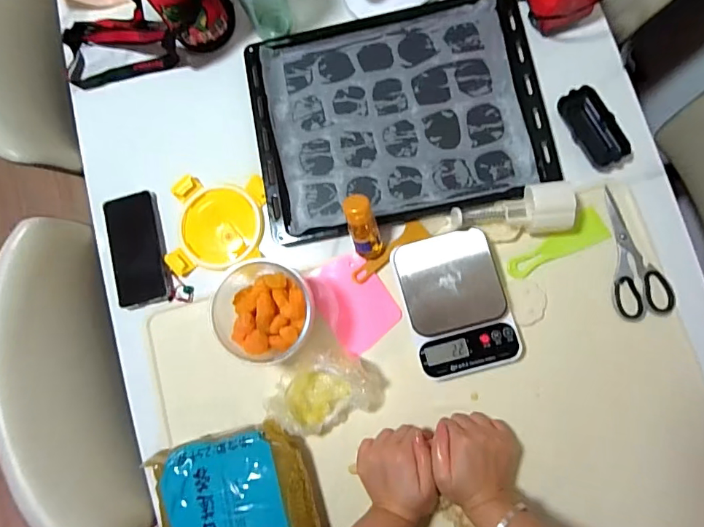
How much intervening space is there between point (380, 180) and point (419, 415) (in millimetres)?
321

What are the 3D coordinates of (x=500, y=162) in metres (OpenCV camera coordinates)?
(0.203, -0.138, 0.620)

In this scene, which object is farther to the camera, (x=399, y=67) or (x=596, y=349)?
(x=399, y=67)

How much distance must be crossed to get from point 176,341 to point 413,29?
563 mm

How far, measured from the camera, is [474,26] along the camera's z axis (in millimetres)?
645

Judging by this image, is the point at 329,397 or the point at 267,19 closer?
the point at 329,397

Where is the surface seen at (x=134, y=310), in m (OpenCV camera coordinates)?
(-0.307, 0.066, 0.639)

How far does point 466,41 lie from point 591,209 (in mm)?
294

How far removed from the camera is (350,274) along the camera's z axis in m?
0.625

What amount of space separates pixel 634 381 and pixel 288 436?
0.445m

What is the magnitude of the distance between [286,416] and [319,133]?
390 mm

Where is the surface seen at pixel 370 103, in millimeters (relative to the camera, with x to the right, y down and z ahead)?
(27, -231, 653)

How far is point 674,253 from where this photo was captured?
22.76 inches

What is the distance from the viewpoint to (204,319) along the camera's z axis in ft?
2.102

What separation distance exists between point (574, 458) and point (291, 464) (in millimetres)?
356

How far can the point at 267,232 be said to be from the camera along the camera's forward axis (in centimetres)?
64.2

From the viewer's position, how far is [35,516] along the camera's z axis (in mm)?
531

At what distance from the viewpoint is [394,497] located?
0.514 meters

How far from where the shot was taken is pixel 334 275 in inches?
25.07

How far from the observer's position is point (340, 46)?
0.668 m
